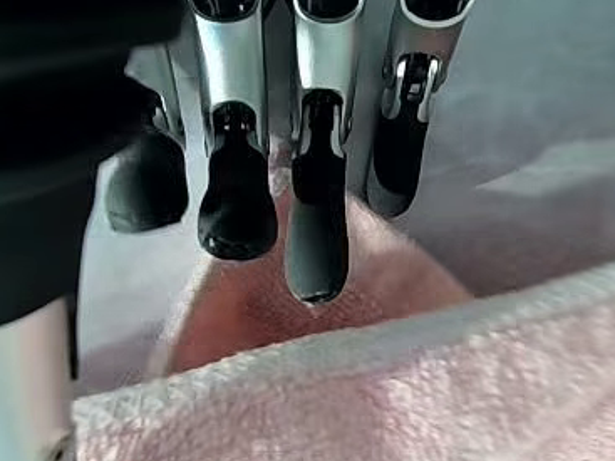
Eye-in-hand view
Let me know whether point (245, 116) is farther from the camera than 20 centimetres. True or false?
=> False
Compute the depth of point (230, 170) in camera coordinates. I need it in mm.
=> Roughly 123 millimetres
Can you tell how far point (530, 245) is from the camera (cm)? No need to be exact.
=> Roughly 21 centimetres
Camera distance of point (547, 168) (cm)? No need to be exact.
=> Roughly 20 centimetres
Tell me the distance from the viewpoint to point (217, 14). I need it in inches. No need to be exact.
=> Roughly 4 inches
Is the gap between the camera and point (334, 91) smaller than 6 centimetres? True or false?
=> False
